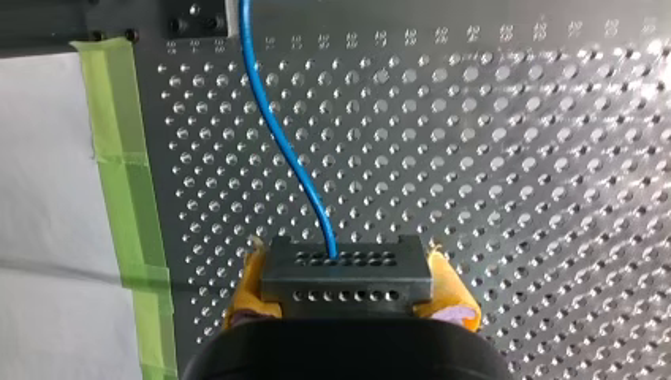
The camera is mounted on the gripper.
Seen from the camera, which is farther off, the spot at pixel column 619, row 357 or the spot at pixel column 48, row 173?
The spot at pixel column 48, row 173 sits farther back.
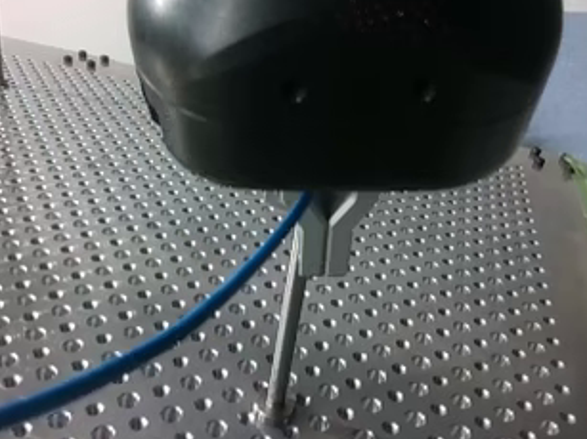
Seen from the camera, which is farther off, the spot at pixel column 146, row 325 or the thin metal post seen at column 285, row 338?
The spot at pixel column 146, row 325 sits farther back.
